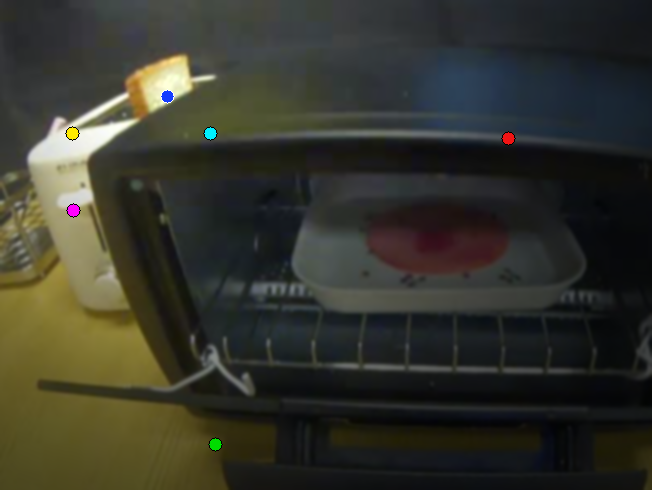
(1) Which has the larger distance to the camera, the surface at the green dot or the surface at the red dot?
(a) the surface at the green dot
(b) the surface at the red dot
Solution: a
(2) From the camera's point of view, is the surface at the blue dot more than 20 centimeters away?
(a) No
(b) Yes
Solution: b
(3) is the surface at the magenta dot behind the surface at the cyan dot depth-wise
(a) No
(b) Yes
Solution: b
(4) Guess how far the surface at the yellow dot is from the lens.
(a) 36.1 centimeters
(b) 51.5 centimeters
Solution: a
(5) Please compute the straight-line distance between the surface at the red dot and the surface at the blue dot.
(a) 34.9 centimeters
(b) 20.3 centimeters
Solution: a
